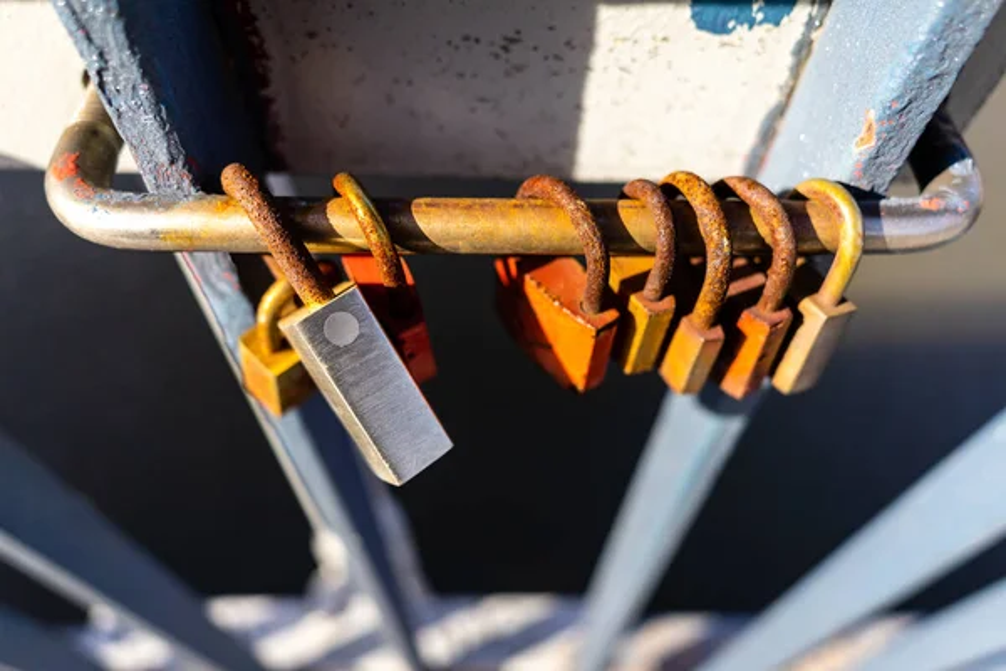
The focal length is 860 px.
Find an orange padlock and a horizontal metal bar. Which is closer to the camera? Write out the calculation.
Orange padlock: pixel (768, 309), depth: about 20.0 cm
Horizontal metal bar: pixel (475, 217), depth: about 17.6 cm
Compare the depths: 17.6 < 20.0
Closer to the camera: horizontal metal bar
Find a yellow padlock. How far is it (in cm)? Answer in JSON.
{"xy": [827, 297], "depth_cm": 19.7}
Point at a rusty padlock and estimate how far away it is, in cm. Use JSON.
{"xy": [710, 299], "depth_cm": 19.3}
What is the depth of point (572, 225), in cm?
17.8
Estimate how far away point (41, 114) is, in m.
0.23
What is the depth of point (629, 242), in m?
0.18
